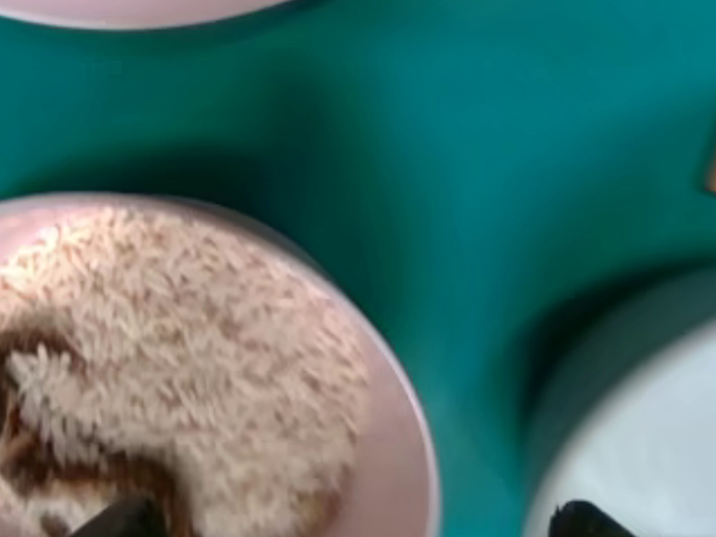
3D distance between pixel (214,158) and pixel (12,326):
6 cm
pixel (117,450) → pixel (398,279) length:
7 cm
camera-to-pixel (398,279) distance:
17 cm
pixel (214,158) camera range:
16 cm
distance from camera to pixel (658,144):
16 cm
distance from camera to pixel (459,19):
15 cm
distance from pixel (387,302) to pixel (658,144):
7 cm
